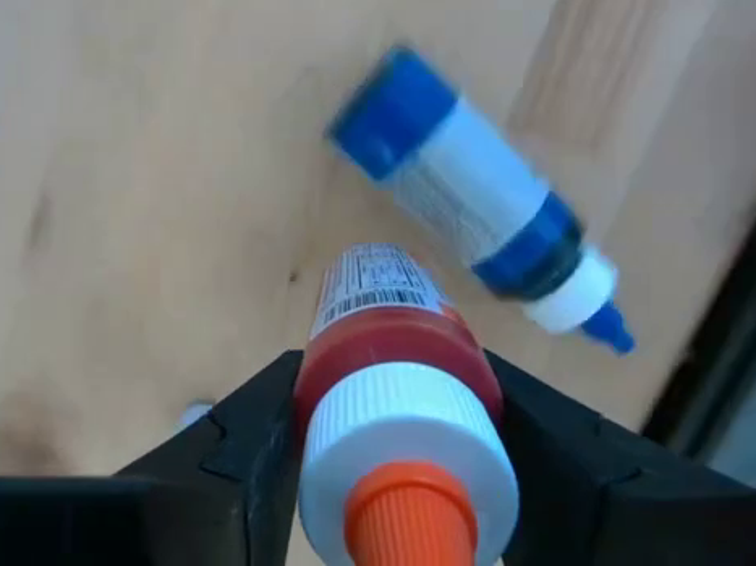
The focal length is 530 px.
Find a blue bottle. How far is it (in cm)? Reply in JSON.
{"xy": [478, 202], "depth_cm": 14.1}
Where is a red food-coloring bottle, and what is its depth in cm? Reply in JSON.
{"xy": [389, 408], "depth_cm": 6.4}
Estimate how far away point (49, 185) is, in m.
0.17
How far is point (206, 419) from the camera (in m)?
0.07
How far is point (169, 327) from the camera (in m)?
0.18
